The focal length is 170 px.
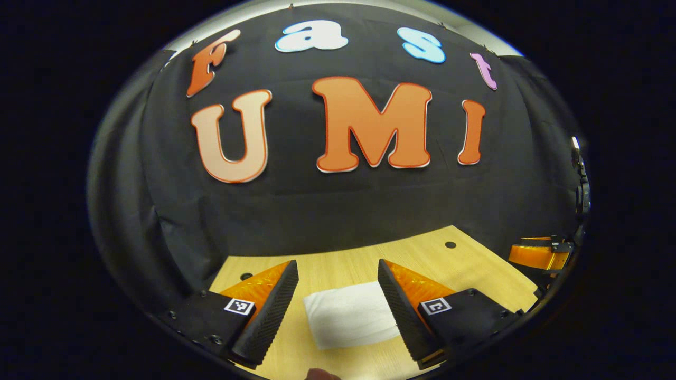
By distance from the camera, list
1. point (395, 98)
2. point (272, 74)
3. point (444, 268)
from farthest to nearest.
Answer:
point (444, 268), point (395, 98), point (272, 74)

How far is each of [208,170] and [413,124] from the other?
577 mm

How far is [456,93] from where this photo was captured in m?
0.355

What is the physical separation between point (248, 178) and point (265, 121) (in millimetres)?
170

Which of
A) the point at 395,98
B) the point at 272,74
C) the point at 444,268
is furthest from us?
the point at 444,268

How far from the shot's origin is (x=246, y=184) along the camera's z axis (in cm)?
40.2

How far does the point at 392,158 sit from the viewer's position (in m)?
0.433

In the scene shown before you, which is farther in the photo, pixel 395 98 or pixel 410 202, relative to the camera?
pixel 410 202

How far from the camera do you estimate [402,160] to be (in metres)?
0.440

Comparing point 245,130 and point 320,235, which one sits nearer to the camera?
point 245,130

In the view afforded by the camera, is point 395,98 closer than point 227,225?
Yes

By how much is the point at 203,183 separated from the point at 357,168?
1.466ft

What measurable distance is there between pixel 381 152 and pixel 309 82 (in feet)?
0.896

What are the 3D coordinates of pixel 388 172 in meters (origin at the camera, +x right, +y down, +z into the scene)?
(0.141, -0.065, 0.453)

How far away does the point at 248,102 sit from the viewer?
11.92 inches

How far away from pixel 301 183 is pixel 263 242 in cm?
27.5

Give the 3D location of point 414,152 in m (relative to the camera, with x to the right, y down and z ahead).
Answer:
(0.217, -0.133, 0.433)

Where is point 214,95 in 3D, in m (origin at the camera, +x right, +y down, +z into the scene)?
(-0.312, -0.280, 0.269)

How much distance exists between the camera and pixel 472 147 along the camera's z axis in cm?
45.2

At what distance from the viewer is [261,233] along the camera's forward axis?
486mm

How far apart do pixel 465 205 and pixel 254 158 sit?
0.799m

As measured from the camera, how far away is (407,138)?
1.350 ft

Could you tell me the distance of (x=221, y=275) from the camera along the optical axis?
472mm
